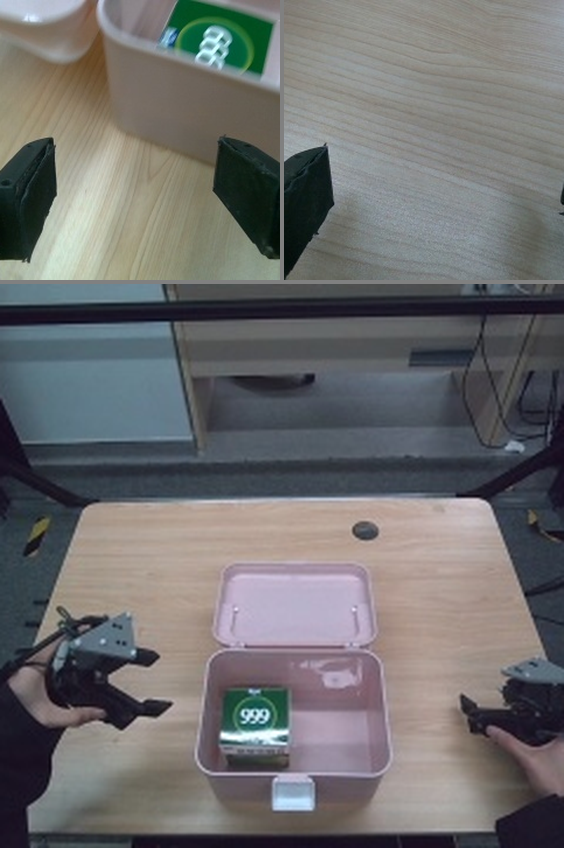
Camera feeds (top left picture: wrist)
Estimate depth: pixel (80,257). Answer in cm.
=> Approximately 20.3 cm.
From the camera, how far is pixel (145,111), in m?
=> Around 0.193 m.
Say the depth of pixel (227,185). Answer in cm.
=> About 9.8 cm.
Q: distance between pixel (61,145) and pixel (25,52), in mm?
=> I'd say 123 mm.
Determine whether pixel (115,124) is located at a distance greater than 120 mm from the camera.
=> Yes
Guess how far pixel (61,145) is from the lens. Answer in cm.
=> Estimated at 23.6 cm.
